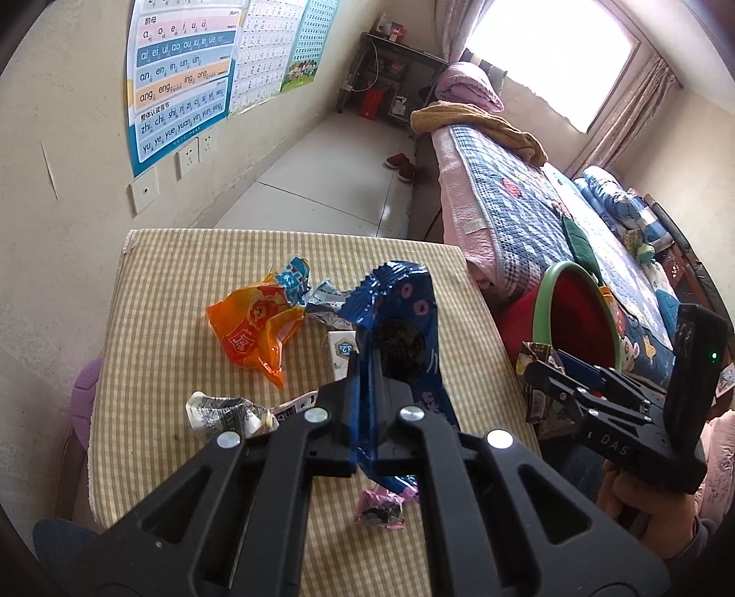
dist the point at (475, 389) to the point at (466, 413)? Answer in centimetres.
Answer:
Approximately 4 cm.
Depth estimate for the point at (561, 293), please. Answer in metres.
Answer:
Approximately 0.44 m.
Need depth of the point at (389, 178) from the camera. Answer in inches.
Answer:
Approximately 59 in.
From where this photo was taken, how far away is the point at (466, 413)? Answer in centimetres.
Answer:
Approximately 31 cm.
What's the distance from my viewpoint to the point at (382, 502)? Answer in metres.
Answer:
Approximately 0.18 m.
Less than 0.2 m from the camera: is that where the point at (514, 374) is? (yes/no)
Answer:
No.
